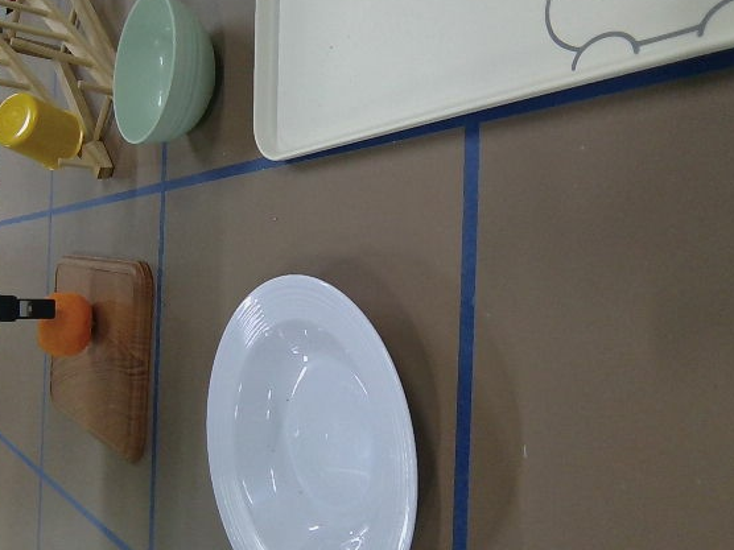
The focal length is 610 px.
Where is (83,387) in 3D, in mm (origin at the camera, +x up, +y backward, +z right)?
(-139, -750, -350)

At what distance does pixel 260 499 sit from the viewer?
44.2 cm

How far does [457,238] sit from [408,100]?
0.093 meters

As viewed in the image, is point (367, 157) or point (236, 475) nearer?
point (367, 157)

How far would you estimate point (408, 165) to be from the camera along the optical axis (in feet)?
1.222

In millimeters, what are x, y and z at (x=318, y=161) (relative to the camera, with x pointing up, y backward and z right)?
(82, -438, -35)

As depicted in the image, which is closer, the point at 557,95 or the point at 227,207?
the point at 557,95

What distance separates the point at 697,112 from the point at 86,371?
71.2cm

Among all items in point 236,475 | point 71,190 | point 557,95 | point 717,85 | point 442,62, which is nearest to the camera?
point 717,85

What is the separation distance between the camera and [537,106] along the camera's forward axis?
30.8cm

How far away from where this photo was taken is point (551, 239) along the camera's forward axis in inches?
11.83

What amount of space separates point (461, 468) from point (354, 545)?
9.1 cm

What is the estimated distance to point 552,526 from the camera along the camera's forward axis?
29.7 centimetres

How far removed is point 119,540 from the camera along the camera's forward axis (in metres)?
0.692

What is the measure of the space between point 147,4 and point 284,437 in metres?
0.402

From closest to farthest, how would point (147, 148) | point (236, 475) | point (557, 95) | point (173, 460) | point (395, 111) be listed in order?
1. point (557, 95)
2. point (395, 111)
3. point (236, 475)
4. point (173, 460)
5. point (147, 148)

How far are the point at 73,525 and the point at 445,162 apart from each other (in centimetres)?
74.8

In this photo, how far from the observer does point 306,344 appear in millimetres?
415

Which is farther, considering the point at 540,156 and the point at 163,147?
the point at 163,147

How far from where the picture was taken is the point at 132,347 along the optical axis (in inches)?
25.29

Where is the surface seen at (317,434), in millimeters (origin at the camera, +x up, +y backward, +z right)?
(-110, -419, -34)

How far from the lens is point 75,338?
2.304 ft

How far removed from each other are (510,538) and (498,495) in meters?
0.022
